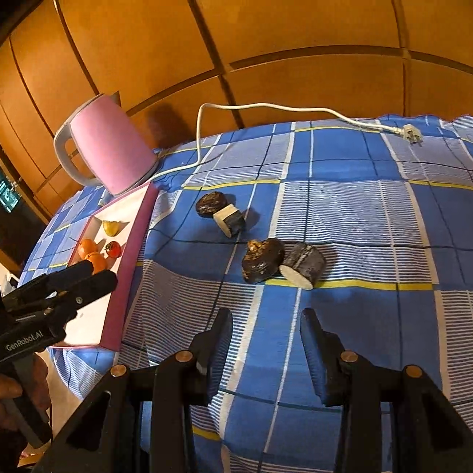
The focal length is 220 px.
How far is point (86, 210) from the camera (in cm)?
49.6
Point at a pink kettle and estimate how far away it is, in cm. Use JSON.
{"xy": [112, 151], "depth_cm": 34.7}
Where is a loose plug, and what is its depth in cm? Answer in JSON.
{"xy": [410, 138], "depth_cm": 29.0}
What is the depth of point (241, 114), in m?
0.450
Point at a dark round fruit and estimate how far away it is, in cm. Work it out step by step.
Pixel: (210, 204)
Edges: (197, 213), (224, 194)
Size in the image = sqrt((224 - 197)**2 + (213 - 194)**2) = 33 px
True size ~ 4.4 cm
Depth = focal length * true size / size in the image = 220 * 4.4 / 33 = 29.3 cm
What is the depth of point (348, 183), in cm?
26.9
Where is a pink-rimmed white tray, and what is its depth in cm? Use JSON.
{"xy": [125, 291], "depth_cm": 23.7}
